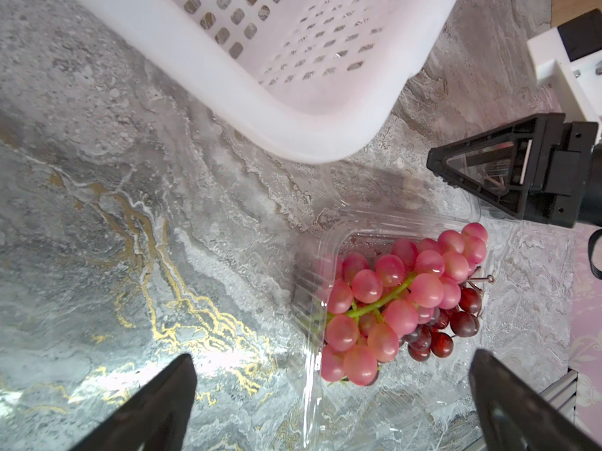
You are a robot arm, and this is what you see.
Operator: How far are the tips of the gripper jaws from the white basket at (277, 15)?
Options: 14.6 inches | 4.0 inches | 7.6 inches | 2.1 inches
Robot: 7.6 inches
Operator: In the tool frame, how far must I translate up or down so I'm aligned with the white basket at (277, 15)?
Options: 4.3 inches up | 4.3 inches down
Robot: 4.3 inches up
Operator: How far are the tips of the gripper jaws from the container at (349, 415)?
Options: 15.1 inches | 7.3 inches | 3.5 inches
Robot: 7.3 inches
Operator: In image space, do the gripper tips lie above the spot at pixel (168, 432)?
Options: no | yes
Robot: yes
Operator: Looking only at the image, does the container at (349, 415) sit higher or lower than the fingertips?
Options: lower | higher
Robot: lower
